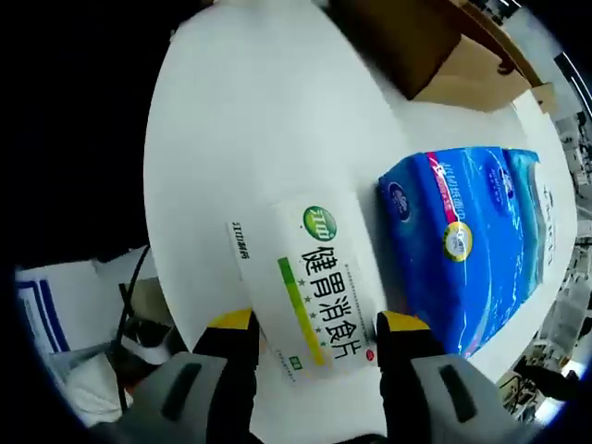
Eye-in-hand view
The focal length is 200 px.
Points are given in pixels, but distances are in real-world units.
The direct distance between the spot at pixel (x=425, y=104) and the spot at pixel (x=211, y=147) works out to twenty centimetres.
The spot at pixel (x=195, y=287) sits twelve centimetres from the camera.
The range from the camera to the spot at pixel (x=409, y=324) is eight centimetres.
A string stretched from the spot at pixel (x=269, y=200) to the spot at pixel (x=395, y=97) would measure fifteen centimetres.
